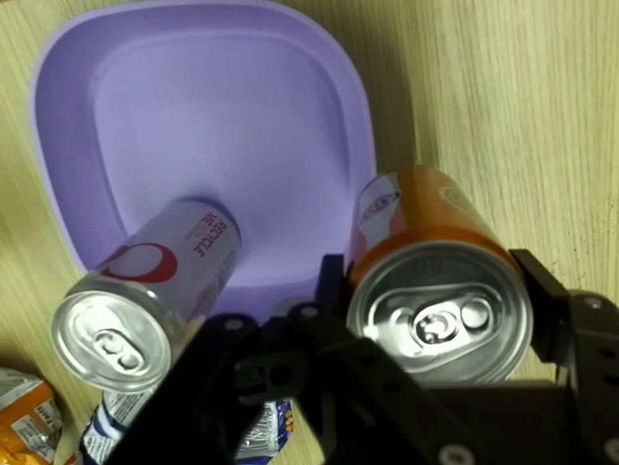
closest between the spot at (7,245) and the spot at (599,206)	The spot at (599,206)
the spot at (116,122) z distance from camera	28.2 cm
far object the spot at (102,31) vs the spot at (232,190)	The spot at (232,190)
